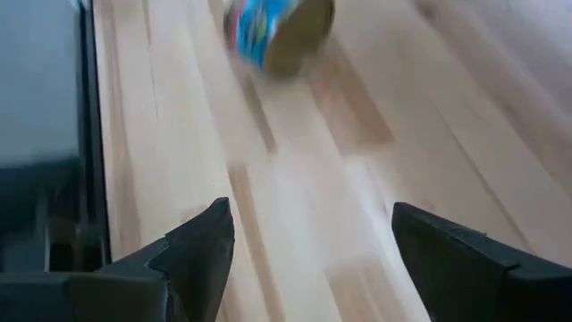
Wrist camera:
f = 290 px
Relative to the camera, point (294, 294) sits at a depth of 18.4 cm.
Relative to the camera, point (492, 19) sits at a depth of 26.5 cm.
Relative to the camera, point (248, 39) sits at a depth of 21.0 cm.
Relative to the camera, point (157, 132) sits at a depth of 24.6 cm.
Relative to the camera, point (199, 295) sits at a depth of 7.5 cm.
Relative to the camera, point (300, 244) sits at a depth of 19.6 cm.
